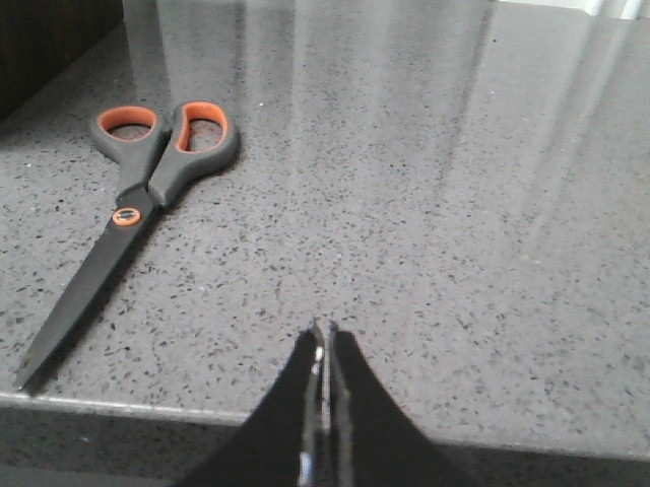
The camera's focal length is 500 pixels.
1. Compute the depth of the scissors at (132, 198) in camera coordinates.
roughly 19.5 centimetres
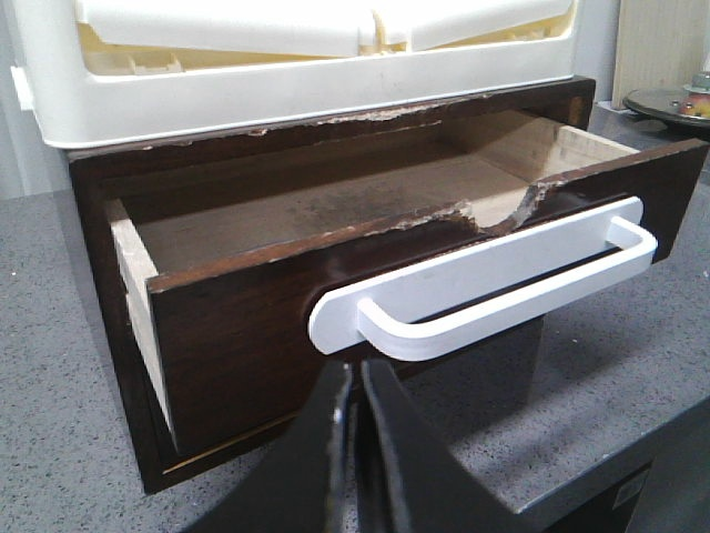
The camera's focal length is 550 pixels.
2. Compute the depth of the handle at (488, 283) in camera coordinates.
roughly 25.2 centimetres
